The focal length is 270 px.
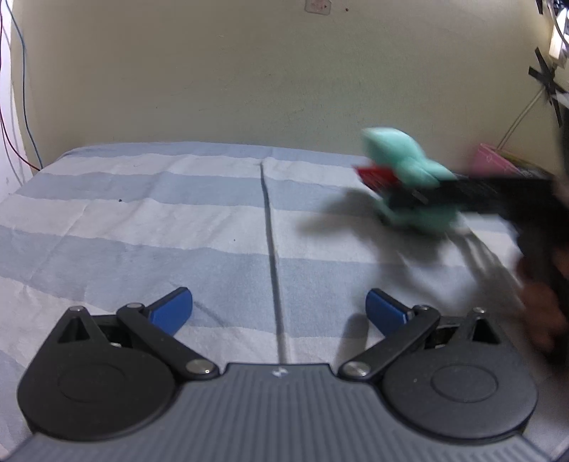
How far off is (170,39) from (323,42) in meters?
0.194

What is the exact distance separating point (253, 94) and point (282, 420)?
34.4 centimetres

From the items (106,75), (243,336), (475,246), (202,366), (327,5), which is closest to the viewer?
(202,366)

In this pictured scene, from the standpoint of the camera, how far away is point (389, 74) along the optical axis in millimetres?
287

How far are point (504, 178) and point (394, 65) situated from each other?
25.8 cm

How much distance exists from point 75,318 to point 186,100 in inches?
12.57

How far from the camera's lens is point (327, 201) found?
23.9 cm

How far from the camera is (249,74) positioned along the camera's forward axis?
29.3cm

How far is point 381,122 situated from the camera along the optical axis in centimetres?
33.0

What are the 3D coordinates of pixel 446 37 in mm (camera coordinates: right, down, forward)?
(232, -273, 239)

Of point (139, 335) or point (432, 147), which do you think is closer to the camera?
point (139, 335)

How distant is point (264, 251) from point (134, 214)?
11.6 cm

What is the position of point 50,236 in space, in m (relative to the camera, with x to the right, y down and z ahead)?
(-0.198, 0.002, 0.169)

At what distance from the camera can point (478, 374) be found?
4.7 centimetres

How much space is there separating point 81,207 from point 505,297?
1.247 ft

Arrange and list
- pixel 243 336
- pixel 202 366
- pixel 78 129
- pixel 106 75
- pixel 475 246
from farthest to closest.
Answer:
pixel 78 129 → pixel 106 75 → pixel 475 246 → pixel 243 336 → pixel 202 366

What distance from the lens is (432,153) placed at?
354 millimetres

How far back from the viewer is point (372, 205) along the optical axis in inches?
9.45

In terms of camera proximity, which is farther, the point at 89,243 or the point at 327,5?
the point at 327,5

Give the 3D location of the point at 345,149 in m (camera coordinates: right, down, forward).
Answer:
(0.093, -0.120, 0.357)

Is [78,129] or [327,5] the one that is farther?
[78,129]

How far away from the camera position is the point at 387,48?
264 mm

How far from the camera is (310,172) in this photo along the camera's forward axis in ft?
0.940
